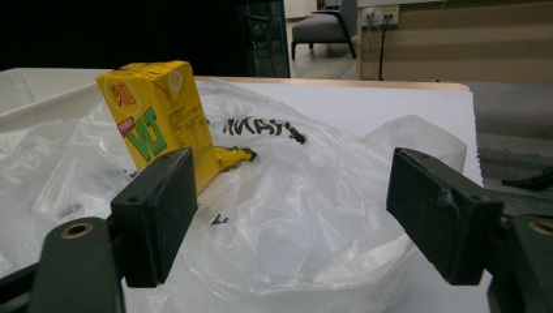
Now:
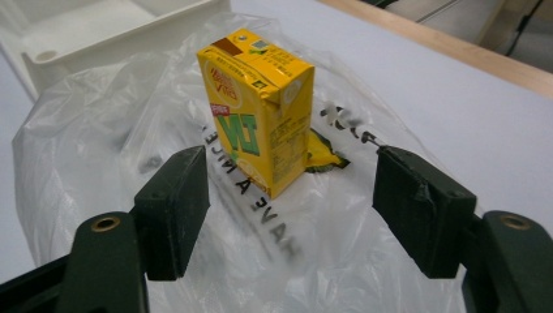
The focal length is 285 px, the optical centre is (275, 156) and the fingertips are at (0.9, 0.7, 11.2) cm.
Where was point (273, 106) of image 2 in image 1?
[163, 91]
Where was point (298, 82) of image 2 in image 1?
[178, 74]
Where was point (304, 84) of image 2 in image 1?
[185, 76]
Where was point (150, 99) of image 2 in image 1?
[63, 155]
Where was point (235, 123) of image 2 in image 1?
[141, 129]
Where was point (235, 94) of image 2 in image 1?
[133, 98]
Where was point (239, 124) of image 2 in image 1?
[144, 127]
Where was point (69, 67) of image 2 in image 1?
out of view
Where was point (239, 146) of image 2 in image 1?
[151, 153]
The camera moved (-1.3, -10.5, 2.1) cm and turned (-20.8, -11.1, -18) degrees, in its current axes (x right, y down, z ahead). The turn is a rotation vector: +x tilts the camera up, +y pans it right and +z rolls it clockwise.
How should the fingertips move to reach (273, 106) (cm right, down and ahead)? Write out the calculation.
Same point in image 1: (163, 91)
Lens distortion: small
Corrected for the turn = (163, 91) rotated by (20.8, 11.1, 18) degrees = (254, -54)
Shift in y = -54 - 106 = -160 px
Pixels from centre = -54 - 156 = -210 px
Depth = (focal length × move down - pixels from centre × move ahead) / shift = (285 × (-10.5) - (-210) × 2.1) / (-160) = (-2992.5 - (-441)) / (-160) = -2551.5 / (-160) = 15.9 cm
Right of the camera = (x - centre x) × depth / focal length = (273 - 275) × 15.9 / 285 = -0.1 cm
Down from the camera = (y - centre y) × depth / focal length = (106 - 156) × 15.9 / 285 = -2.8 cm
From the fingertips = (right, down, depth) - fingertips = (-0.1, -2.8, 15.9) - (0.9, 0.7, 11.2) = (-1.0, -3.5, 4.7) cm
Between the fingers? no
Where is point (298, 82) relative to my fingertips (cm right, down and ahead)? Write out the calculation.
Same point in image 1: (178, 74)
Lens distortion: small
Corrected for the turn = (178, 74) rotated by (20.8, 11.1, 18) degrees = (275, -73)
Shift in y = -73 - 82 = -155 px
Pixels from centre = -73 - 156 = -229 px
Depth = (focal length × move down - pixels from centre × move ahead) / shift = (285 × (-10.5) - (-229) × 2.1) / (-155) = (-2992.5 - (-480.9)) / (-155) = -2511.6 / (-155) = 16.2 cm
Right of the camera = (x - centre x) × depth / focal length = (298 - 275) × 16.2 / 285 = 1.3 cm
Down from the camera = (y - centre y) × depth / focal length = (82 - 156) × 16.2 / 285 = -4.2 cm
From the fingertips = (right, down, depth) - fingertips = (1.3, -4.2, 16.2) - (0.9, 0.7, 11.2) = (0.4, -4.9, 5.0) cm
Between the fingers? no
